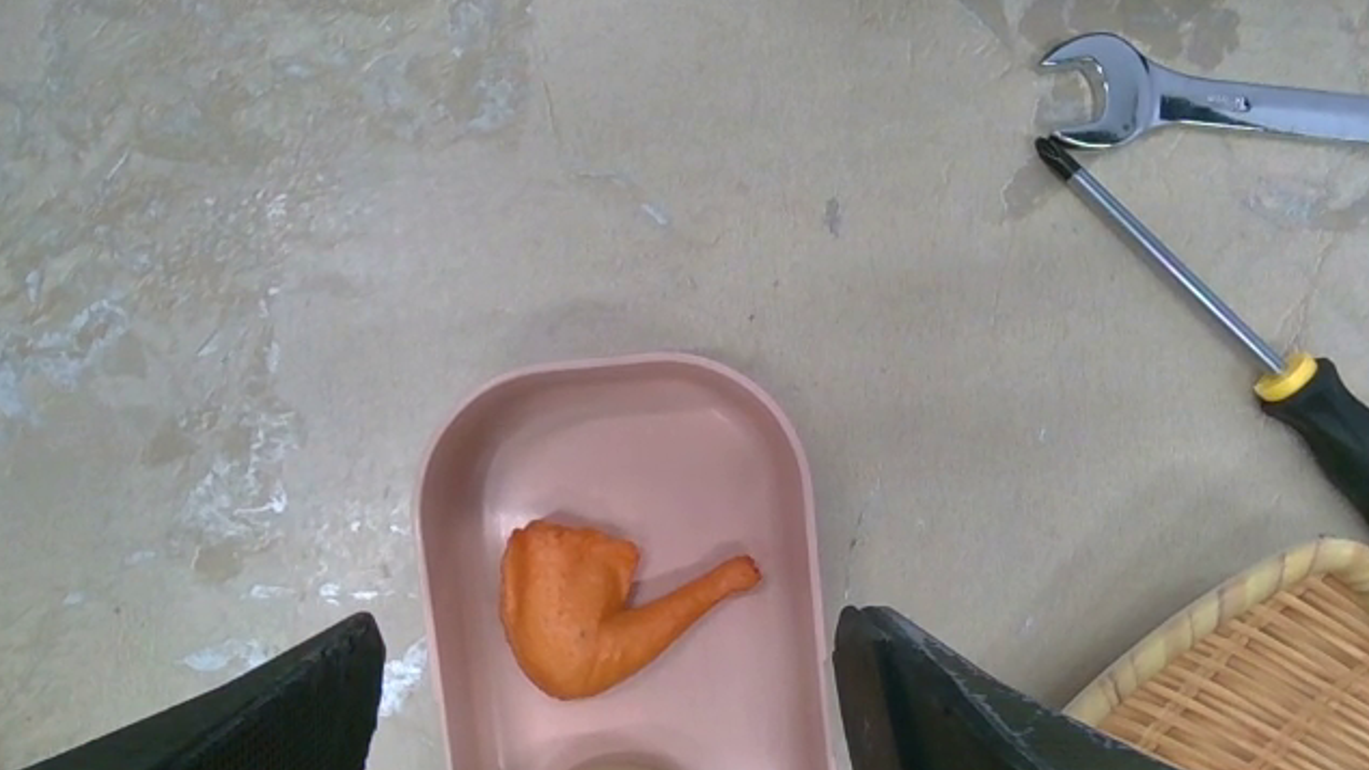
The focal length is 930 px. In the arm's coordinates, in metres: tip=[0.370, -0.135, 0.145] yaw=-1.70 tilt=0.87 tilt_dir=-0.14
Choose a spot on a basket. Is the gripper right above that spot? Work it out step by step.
Basket: at (1303, 693)
Spot straight below the gripper: (634, 566)
Offset right in the picture ≈ 0.193 m
Offset up in the picture ≈ -0.036 m
Picture right, in the arm's axes = (cos(yaw), sin(yaw)) = (cos(-1.70), sin(-1.70)) = (-0.129, -0.992)
Picture up, in the arm's axes = (-sin(yaw), cos(yaw)) = (0.992, -0.129)
Move = offset right × picture right + offset up × picture up = 0.193 × (-0.129, -0.992) + (-0.036) × (0.992, -0.129) = (-0.061, -0.187) m
Target = tip + move = (0.370, -0.135) + (-0.061, -0.187) = (0.309, -0.322) m
Distance to move = √((-0.061)² + (-0.187)²) = 0.197 m
Lined up (within 0.02 m)? 0.197 ≥ 0.02, so no
